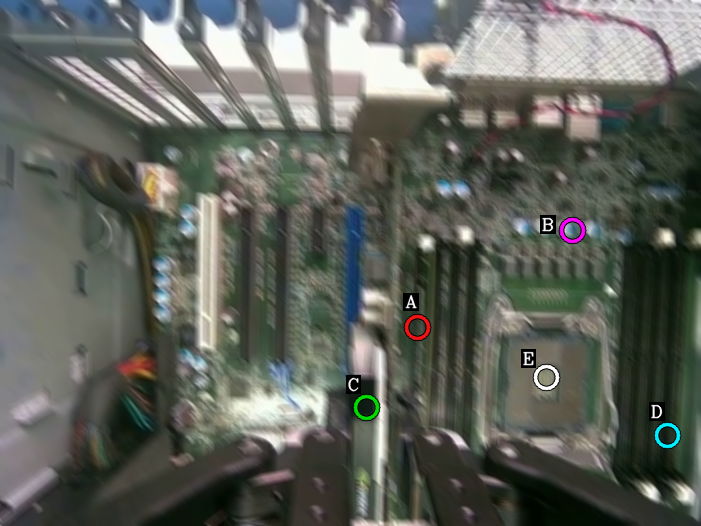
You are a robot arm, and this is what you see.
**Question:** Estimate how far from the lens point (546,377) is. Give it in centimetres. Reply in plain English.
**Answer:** The distance between the lens and point (546,377) is 26 centimeters.

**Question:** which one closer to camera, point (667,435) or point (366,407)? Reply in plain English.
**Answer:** When point (667,435) and point (366,407) are compared by distance to the camera, the closer is point (366,407).

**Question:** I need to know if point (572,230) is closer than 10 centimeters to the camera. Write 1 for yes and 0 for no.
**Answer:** 0

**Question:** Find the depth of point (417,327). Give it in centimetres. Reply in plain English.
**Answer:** Point (417,327) is at a depth of 25 centimeters.

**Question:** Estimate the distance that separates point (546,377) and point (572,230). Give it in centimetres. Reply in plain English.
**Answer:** From point (546,377) to point (572,230) it is 9 centimeters.

